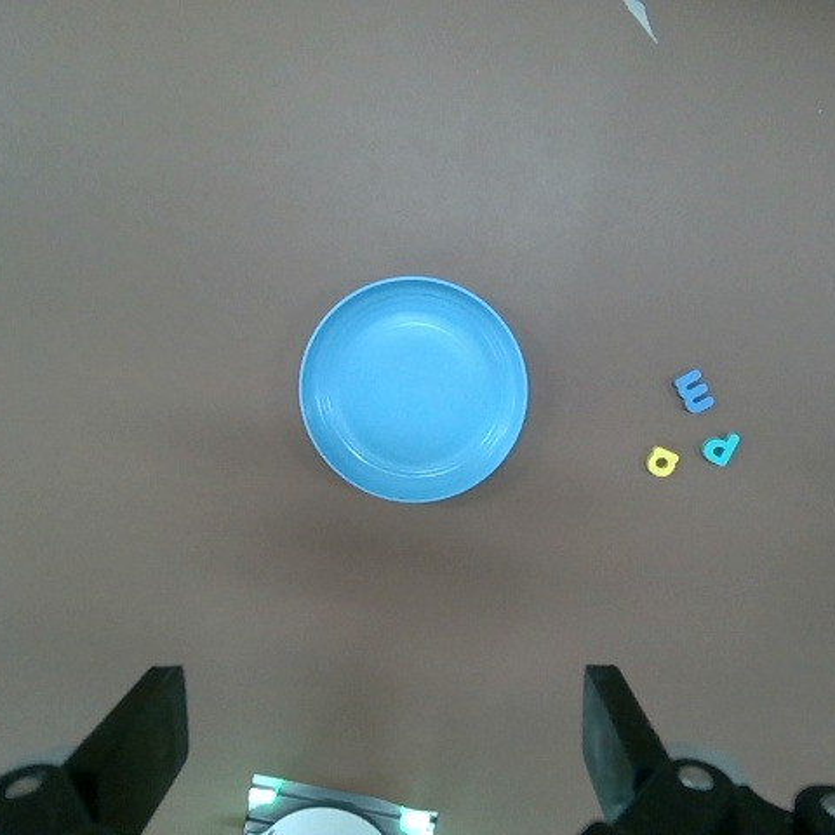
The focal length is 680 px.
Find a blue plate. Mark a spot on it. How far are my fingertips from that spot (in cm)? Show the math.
Where the fingertips would meet: at (387, 679), depth ≈ 16.4 cm
Blue plate: at (414, 381), depth ≈ 59.9 cm
Forward = object depth - fingertip depth = 59.9 - 16.4 = 43.5 cm
Right of the fingertips ≈ -0.3 cm
Down from the fingertips ≈ -10.1 cm
Straight-line distance = √(forward² + right² + down²) = √(43.5² + (-0.3)² + (-10.1)²) = 44.7 cm
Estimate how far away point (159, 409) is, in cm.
61.5
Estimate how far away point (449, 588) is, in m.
0.64
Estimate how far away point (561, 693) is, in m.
0.66
